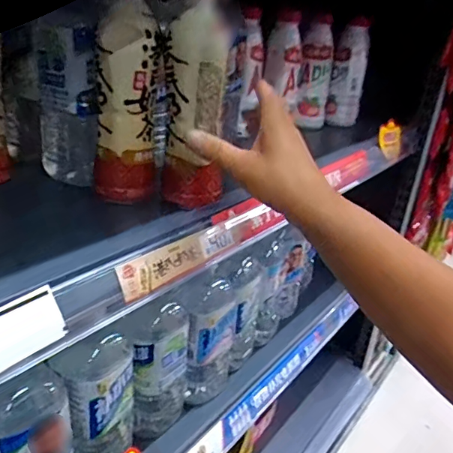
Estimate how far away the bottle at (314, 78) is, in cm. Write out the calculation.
Edges: (322, 14), (309, 129)
Physical span: about 20.6 cm
Apparent span = sqrt((322 - 309)^2 + (129 - 14)^2) = 116 px
Focal length: about 480 px
Depth = focal length * physical span / apparent span = 480 * 20.6 / 116 = 85.2 cm
